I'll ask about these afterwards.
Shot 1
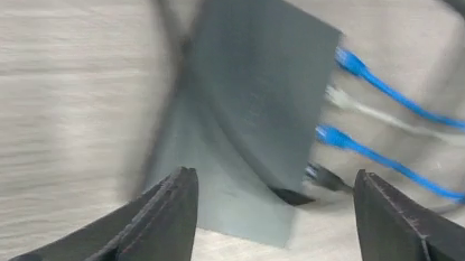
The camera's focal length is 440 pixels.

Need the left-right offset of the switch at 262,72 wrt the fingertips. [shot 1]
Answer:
Left: 1.0 centimeters
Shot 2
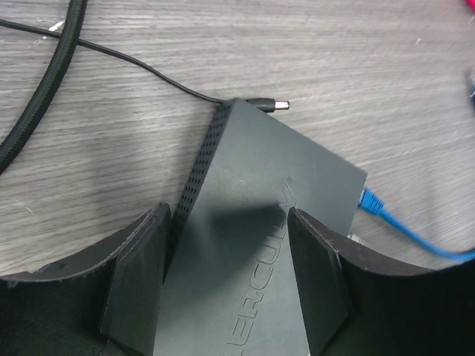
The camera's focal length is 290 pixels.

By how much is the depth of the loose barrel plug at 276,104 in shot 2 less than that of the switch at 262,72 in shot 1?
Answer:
11.9 centimeters
